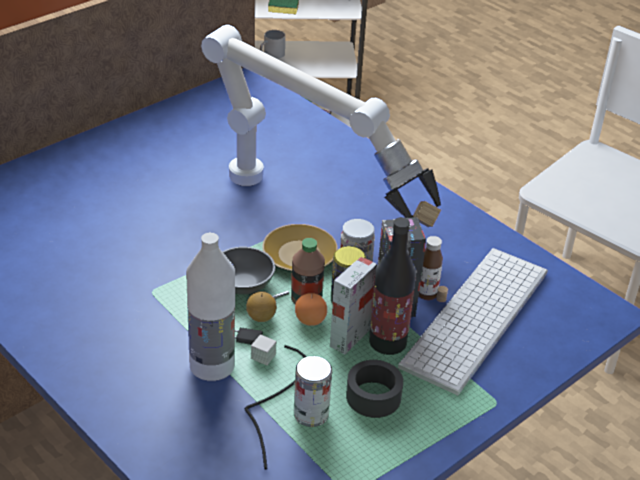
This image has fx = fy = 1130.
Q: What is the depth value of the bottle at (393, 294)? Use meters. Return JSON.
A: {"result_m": 2.11}
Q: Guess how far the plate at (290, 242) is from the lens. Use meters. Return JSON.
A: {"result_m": 2.47}
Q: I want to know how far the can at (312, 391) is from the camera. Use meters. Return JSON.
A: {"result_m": 1.99}
